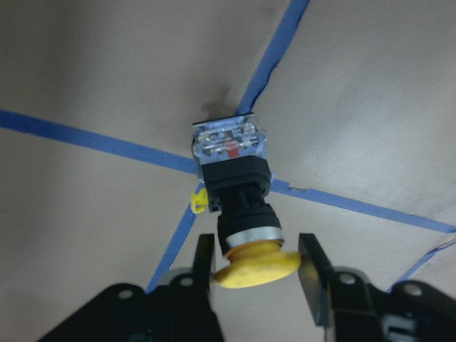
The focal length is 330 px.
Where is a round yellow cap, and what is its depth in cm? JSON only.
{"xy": [258, 261], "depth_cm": 13.1}
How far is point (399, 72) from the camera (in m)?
0.179
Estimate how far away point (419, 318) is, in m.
0.099
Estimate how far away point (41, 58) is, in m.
0.144
